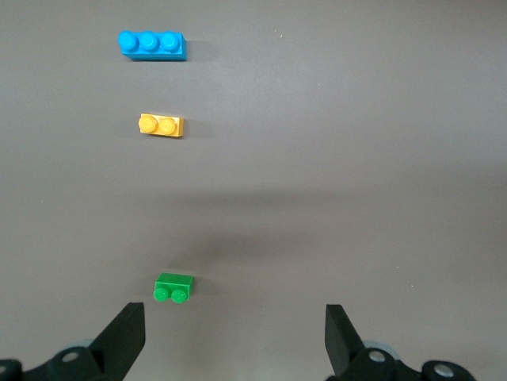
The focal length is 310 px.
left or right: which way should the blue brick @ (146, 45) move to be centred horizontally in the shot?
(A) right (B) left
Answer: (A)
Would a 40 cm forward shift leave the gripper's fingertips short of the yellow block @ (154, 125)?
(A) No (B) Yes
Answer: (A)
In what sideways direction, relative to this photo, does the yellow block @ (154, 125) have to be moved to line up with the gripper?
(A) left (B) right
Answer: (B)
